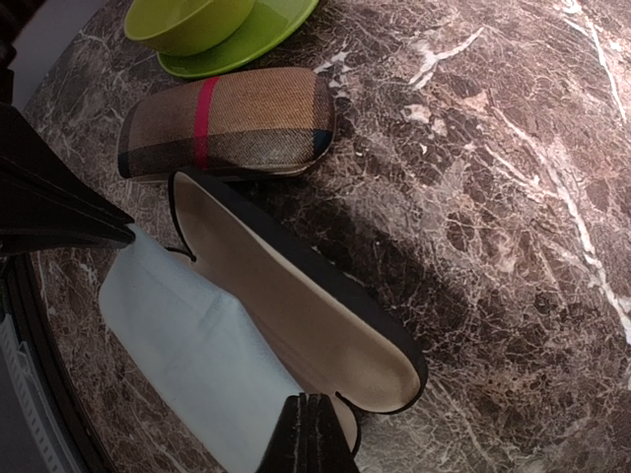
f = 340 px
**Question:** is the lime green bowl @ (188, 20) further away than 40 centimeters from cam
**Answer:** No.

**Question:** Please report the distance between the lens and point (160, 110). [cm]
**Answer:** 18.7 centimeters.

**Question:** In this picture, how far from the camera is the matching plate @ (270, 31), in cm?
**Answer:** 21.0 centimeters.

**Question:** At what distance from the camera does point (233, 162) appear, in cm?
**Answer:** 17.3 centimeters.

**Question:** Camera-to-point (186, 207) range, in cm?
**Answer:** 17.9 centimeters.

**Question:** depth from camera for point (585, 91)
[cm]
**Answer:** 14.0 centimeters.

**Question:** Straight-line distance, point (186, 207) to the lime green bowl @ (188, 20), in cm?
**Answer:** 12.3 centimeters.

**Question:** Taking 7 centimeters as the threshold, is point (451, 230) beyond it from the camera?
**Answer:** Yes.

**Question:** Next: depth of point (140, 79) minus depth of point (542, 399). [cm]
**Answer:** 14.1 centimeters.

